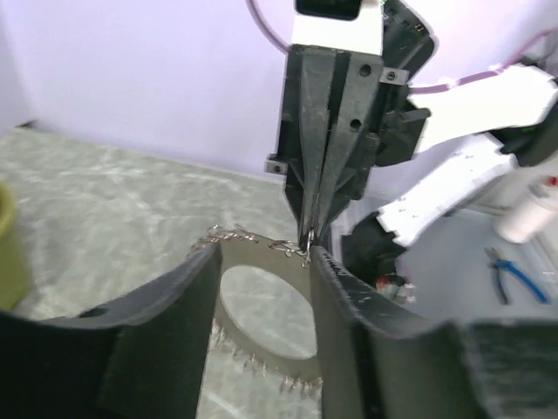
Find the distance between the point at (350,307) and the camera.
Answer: approximately 81 mm
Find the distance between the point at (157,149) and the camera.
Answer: approximately 827 mm
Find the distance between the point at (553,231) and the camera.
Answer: approximately 873 mm
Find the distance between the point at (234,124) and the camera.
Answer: approximately 767 mm
